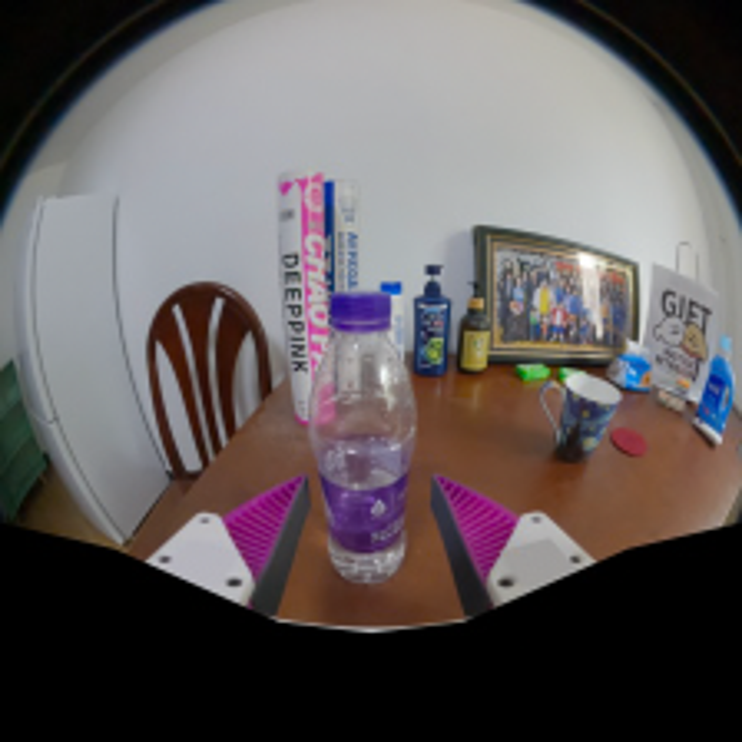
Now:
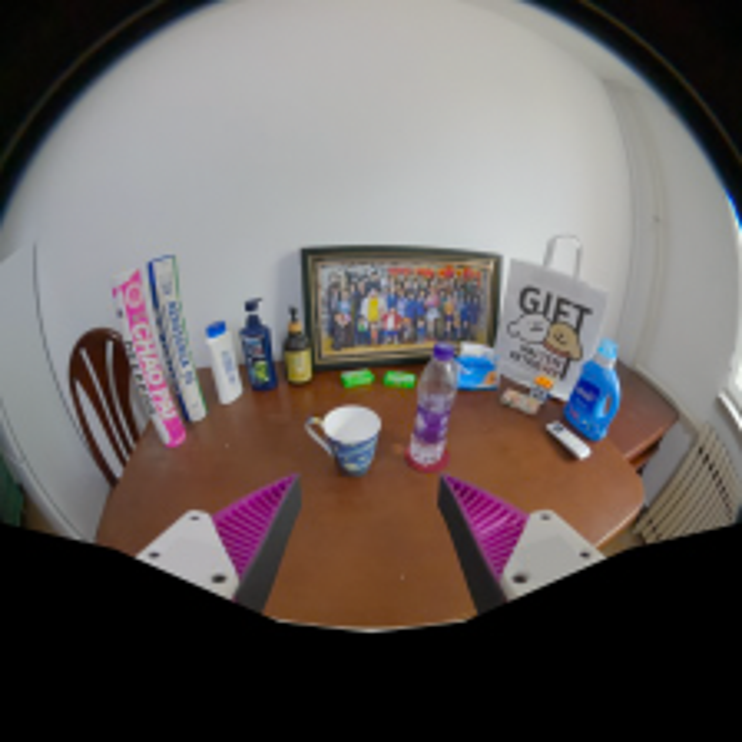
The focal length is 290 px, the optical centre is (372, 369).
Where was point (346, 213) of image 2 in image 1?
[512, 202]
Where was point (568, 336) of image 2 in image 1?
[697, 337]
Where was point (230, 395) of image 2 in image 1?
[394, 374]
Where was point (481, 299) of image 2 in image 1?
[625, 305]
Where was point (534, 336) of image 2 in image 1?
[674, 339]
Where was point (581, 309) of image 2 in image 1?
[705, 311]
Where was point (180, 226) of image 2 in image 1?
hidden
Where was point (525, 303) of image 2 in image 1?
[665, 306]
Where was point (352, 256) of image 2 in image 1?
[523, 244]
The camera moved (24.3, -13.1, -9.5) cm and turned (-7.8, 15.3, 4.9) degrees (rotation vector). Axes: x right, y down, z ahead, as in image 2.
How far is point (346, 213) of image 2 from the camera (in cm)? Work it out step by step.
Same point in image 1: (512, 202)
Lens distortion: too large to triangulate
Depth by eye ~ 71.9 cm
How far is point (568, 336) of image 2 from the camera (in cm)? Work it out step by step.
Same point in image 1: (697, 337)
Lens distortion: too large to triangulate
Depth by eye ~ 64.0 cm
